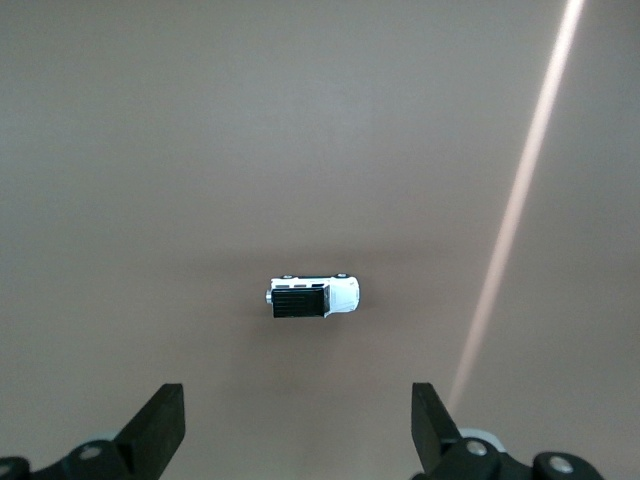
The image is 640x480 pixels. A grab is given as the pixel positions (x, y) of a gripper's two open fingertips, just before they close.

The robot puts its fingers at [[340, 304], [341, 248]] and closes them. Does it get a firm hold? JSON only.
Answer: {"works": false, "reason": "finger_hits_object"}

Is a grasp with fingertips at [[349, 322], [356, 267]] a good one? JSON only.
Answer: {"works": false, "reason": "off_balance"}

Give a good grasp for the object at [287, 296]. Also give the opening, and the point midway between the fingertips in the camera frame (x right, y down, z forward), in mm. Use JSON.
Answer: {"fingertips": [[309, 267], [309, 319]], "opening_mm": 78, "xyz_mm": [-20, 71, 558]}

